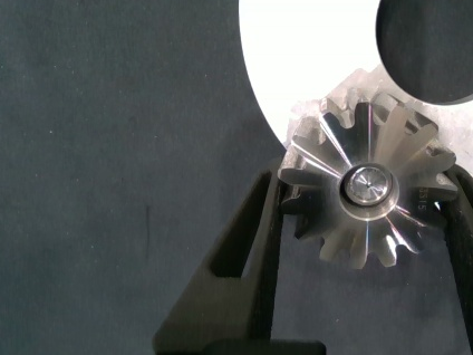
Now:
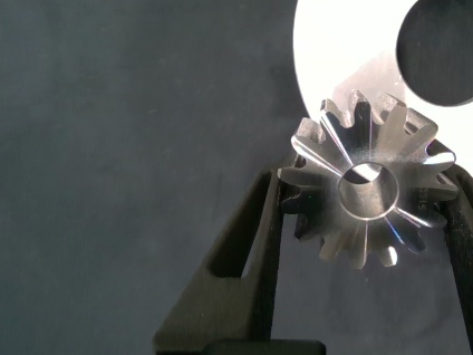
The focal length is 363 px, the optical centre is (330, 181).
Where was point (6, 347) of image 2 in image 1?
out of view
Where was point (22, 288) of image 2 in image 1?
out of view
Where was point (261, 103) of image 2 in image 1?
[195, 117]
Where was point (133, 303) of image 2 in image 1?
out of view
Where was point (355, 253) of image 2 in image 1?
on the gripper
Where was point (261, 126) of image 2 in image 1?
[198, 146]
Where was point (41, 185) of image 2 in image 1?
out of view
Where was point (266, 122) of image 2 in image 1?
[203, 140]
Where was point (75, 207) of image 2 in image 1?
out of view
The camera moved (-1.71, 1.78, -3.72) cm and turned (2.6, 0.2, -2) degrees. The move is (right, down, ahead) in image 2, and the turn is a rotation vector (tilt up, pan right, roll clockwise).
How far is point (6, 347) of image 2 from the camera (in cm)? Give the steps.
In image 1: out of view, so can't triangulate
Estimated depth ≈ 20.4 cm
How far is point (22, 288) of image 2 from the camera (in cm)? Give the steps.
In image 1: out of view, so can't triangulate
Estimated depth ≈ 19.4 cm
